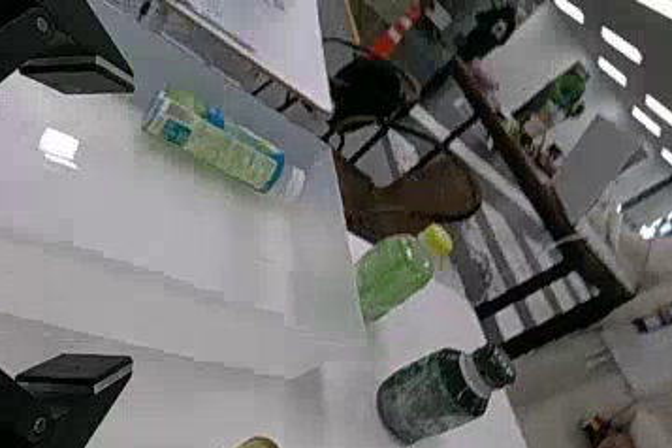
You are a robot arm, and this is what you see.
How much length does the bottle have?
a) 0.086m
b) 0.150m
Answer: b)
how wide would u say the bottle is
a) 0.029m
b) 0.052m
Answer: b)
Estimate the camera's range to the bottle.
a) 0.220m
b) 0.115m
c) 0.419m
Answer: c)
